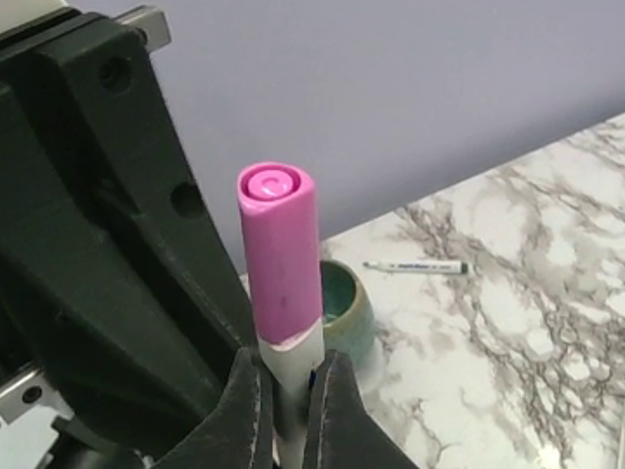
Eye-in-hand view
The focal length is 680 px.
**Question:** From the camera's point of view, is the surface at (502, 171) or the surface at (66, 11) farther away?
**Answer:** the surface at (502, 171)

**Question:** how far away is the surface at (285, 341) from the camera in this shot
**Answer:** 0.121m

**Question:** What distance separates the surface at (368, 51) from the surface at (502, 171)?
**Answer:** 0.242m

